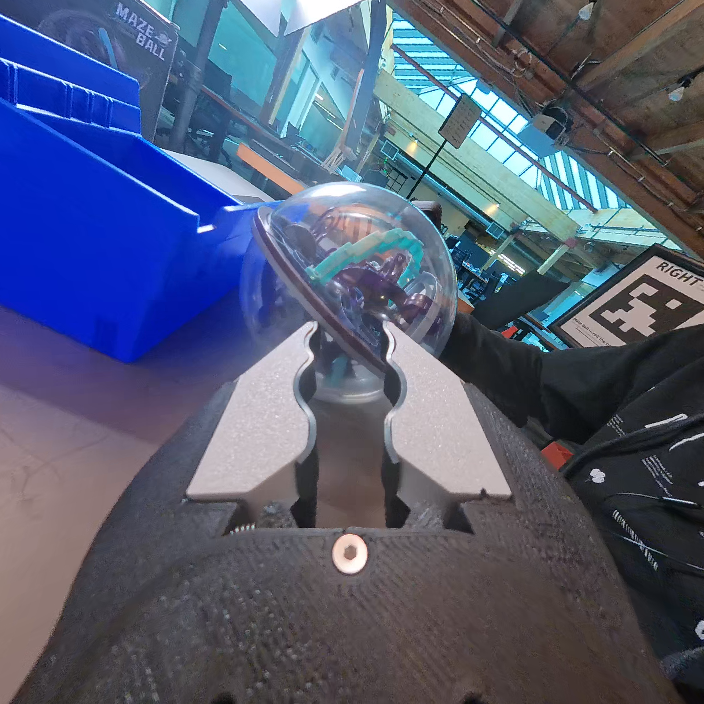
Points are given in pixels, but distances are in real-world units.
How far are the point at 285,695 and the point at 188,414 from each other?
0.157m

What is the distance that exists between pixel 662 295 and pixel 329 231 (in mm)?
946

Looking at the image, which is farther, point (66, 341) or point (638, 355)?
point (638, 355)

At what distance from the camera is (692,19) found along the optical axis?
7.574 feet

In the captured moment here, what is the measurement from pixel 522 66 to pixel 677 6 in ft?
6.085

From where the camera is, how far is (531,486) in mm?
65

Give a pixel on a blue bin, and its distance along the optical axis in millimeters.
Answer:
(95,236), 130 millimeters

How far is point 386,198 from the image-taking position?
17.1 cm

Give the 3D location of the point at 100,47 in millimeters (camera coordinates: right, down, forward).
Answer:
(-238, -287, 279)

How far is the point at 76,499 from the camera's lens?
11.5 cm

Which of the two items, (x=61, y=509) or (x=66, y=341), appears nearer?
(x=61, y=509)

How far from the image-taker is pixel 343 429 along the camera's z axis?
234 mm

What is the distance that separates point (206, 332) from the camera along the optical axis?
0.231 m

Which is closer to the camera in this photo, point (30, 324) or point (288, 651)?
point (288, 651)

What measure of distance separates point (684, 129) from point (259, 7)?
5.418 m

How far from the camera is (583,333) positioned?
0.814m

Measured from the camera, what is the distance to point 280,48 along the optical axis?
457.6 centimetres

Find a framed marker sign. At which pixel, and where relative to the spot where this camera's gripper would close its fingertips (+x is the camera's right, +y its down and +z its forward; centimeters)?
(640, 308), offset (71.8, -9.3, 58.3)

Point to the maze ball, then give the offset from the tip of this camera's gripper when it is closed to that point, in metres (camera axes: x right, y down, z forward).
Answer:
(354, 274), offset (0.001, -0.025, -0.001)

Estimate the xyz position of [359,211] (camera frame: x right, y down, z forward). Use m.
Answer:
(0.004, -0.078, 0.164)
